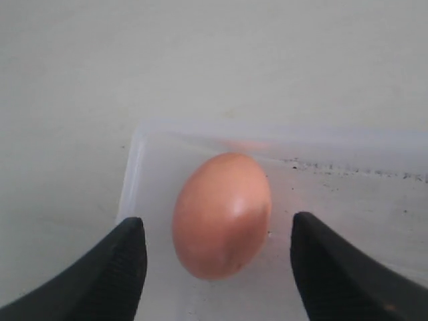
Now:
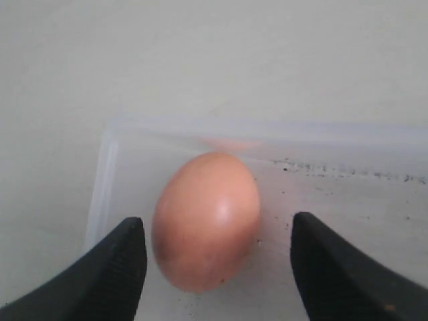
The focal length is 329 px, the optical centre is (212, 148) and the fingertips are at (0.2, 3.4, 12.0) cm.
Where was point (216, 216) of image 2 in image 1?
[230, 210]
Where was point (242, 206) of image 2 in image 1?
[254, 201]
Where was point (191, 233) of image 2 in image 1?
[207, 226]
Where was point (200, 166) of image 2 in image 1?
[217, 165]
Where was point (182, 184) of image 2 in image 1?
[201, 181]
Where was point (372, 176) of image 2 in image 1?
[374, 174]
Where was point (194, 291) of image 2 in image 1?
[209, 279]
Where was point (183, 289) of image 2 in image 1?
[199, 277]
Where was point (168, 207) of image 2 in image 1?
[187, 202]
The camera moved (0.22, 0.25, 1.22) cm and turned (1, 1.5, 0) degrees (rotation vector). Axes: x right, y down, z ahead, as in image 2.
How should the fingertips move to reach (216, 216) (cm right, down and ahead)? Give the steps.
In image 1: (230, 210)
Lens distortion: small
With the camera's turn undone = (230, 210) rotated by (-1, -1.5, 0) degrees = (221, 216)
Disparity in x = 221 - 216 = 5 px, too small to triangulate
Depth by eye ~ 11.2 cm
Right of the camera = (x - centre x) * depth / focal length = (216 - 212) * 11.2 / 329 = 0.1 cm
Down from the camera = (y - centre y) * depth / focal length = (216 - 148) * 11.2 / 329 = 2.3 cm
From the fingertips = (right, down, depth) - fingertips = (0.1, 2.3, 11.2) - (0.2, 3.4, 12.0) = (-0.1, -1.1, -0.8) cm
Between the fingers? maybe
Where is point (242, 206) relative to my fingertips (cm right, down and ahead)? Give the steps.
In image 1: (254, 201)
Lens distortion: small
With the camera's turn undone = (254, 201) rotated by (-1, -1.5, 0) degrees = (245, 207)
Disparity in x = 245 - 242 = 3 px, too small to triangulate
Depth by eye ~ 11.4 cm
Right of the camera = (x - centre x) * depth / focal length = (242 - 212) * 11.4 / 329 = 1.0 cm
Down from the camera = (y - centre y) * depth / focal length = (206 - 148) * 11.4 / 329 = 2.0 cm
From the fingertips = (right, down, depth) - fingertips = (1.0, 2.0, 11.4) - (0.2, 3.4, 12.0) = (0.8, -1.4, -0.6) cm
Between the fingers? maybe
